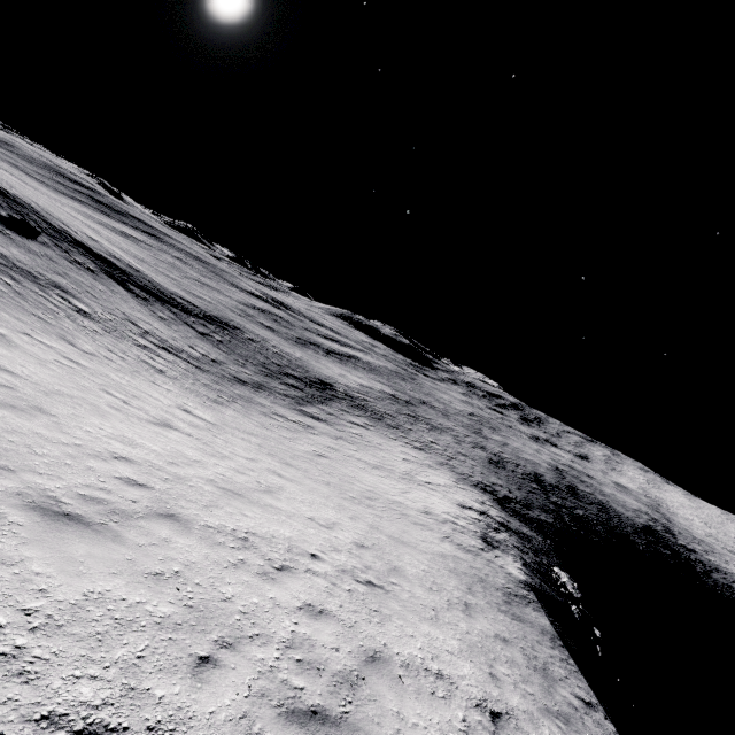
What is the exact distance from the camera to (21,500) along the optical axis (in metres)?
4.87

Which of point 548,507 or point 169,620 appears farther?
point 548,507

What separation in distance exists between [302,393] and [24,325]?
2246 centimetres

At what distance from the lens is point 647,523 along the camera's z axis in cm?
5622

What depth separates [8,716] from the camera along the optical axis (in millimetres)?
2666

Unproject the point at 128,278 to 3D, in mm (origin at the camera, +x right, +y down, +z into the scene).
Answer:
(-21970, -8166, 33719)

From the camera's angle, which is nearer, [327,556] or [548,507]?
[327,556]

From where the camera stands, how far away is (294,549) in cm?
783

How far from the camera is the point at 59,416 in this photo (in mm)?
8156

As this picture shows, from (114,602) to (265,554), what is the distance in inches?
124

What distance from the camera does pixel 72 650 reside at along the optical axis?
336 cm

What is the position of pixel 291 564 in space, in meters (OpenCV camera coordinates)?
(-1.47, 3.80, 7.10)

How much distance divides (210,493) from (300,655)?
456 cm

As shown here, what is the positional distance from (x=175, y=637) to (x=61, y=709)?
128 centimetres

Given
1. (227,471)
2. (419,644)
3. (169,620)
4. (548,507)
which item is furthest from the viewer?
(548,507)

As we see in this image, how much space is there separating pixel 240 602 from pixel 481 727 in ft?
13.1

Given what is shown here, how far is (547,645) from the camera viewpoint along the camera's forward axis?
34.6 ft

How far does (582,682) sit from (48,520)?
12.6m

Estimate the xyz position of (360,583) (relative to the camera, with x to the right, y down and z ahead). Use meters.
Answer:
(-0.16, 4.62, 7.84)

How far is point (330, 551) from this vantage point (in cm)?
873

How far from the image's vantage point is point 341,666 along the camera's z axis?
5.08 m

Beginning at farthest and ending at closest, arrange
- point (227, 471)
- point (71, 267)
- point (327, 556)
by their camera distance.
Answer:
point (71, 267) → point (227, 471) → point (327, 556)

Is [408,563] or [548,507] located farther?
[548,507]
